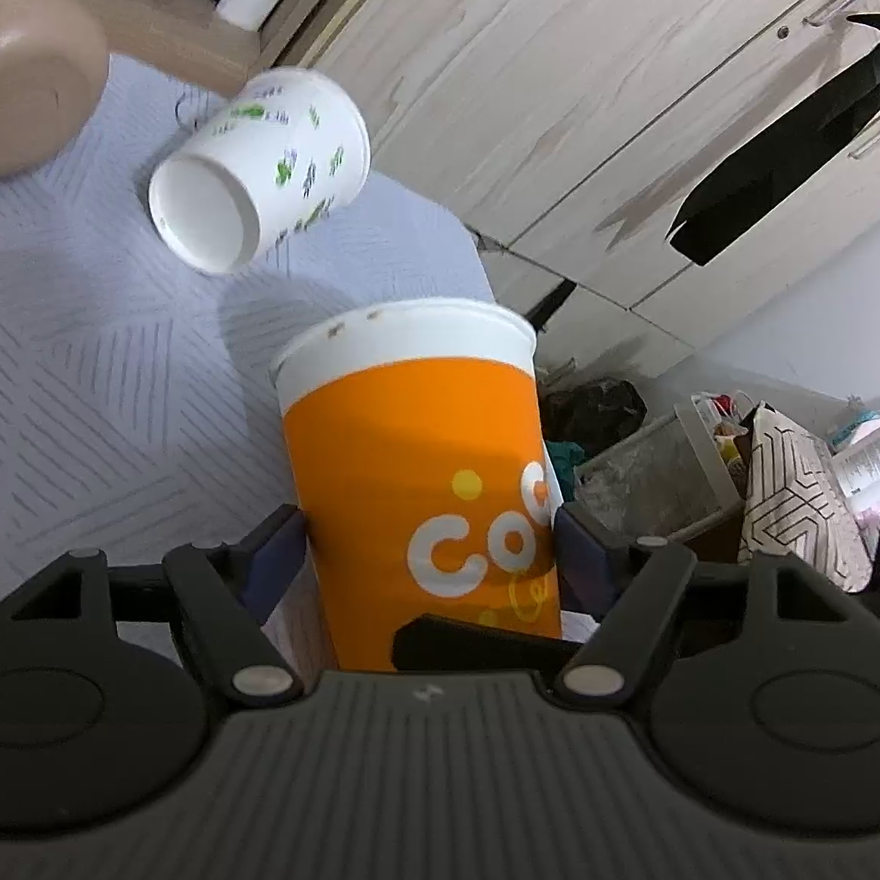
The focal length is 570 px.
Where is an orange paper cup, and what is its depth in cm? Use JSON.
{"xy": [418, 494], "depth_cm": 13.2}
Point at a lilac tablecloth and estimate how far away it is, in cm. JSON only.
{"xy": [2, 373], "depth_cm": 13.4}
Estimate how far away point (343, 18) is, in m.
0.460
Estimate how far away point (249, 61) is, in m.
0.510
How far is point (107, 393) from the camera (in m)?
0.158
